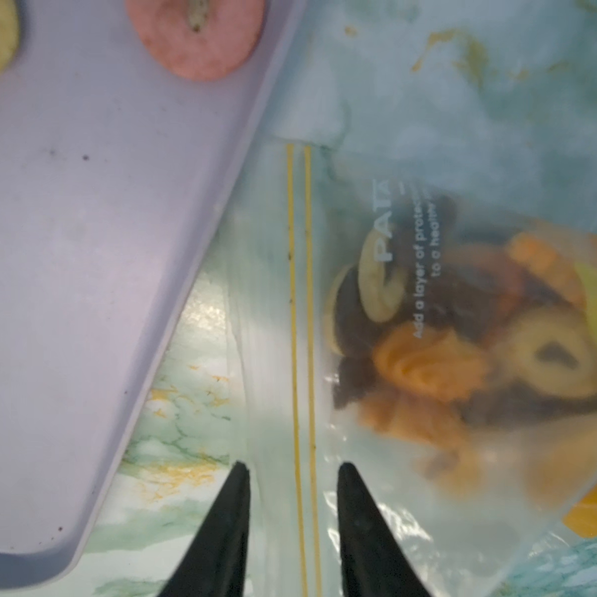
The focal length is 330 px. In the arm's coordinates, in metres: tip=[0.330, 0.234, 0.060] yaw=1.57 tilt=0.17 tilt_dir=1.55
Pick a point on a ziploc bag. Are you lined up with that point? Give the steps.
Ziploc bag: pixel (400, 307)
Going straight down, the gripper lands at: (266, 366)
Error right in the picture ≈ 0.045 m
Error up in the picture ≈ 0.032 m
Picture right, in the arm's axes = (cos(yaw), sin(yaw)) = (cos(1.57), sin(1.57)) = (0.001, 1.000)
Picture up, in the arm's axes = (-sin(yaw), cos(yaw)) = (-1.000, 0.001)
Move = error right · picture right + error up · picture up = 0.045 · (0.001, 1.000) + 0.032 · (-1.000, 0.001) = (-0.032, 0.045) m
Target = tip + move = (0.330, 0.234) + (-0.032, 0.045) = (0.298, 0.279) m
Length of the move = √((-0.032)² + 0.045²) = 0.055 m
Lined up (within 0.02 m)? 0.055 ≥ 0.02, so no
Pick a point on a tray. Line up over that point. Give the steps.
Tray: pixel (2, 220)
Going straight down, the gripper lands at: (266, 366)
Error right in the picture ≈ -0.078 m
Error up in the picture ≈ 0.062 m
Picture right, in the arm's axes = (cos(yaw), sin(yaw)) = (cos(1.57), sin(1.57)) = (0.001, 1.000)
Picture up, in the arm's axes = (-sin(yaw), cos(yaw)) = (-1.000, 0.001)
Move = error right · picture right + error up · picture up = -0.078 · (0.001, 1.000) + 0.062 · (-1.000, 0.001) = (-0.062, -0.078) m
Target = tip + move = (0.330, 0.234) + (-0.062, -0.078) = (0.268, 0.156) m
Length of the move = √((-0.062)² + (-0.078)²) = 0.100 m
Already lined up (within 0.02 m)? 0.100 ≥ 0.02, so no
